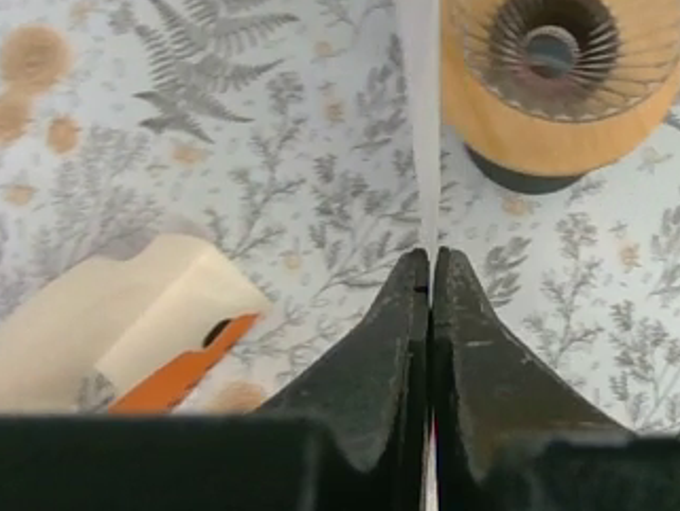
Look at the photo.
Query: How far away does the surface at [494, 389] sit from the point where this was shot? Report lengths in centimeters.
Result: 8.6 cm, roughly.
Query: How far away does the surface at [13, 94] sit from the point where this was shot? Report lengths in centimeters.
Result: 55.3 cm, roughly.
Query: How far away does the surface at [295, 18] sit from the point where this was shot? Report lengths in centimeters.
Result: 53.0 cm, roughly.
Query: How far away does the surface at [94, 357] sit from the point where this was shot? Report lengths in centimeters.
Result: 53.2 cm, roughly.
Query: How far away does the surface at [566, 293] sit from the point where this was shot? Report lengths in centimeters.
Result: 49.5 cm, roughly.
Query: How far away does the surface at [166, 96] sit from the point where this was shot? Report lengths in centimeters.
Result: 53.9 cm, roughly.
